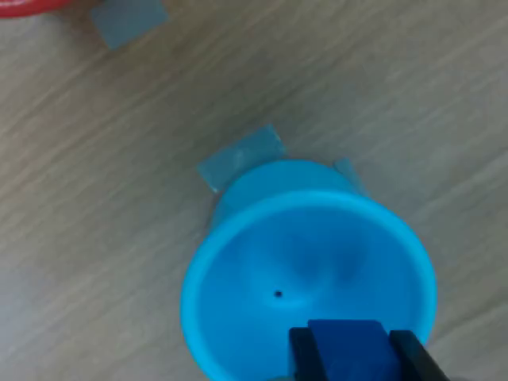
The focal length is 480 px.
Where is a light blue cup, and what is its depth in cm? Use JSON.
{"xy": [298, 249], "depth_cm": 25.8}
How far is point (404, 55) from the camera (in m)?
0.232
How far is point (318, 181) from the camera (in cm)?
19.5
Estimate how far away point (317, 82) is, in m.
0.235
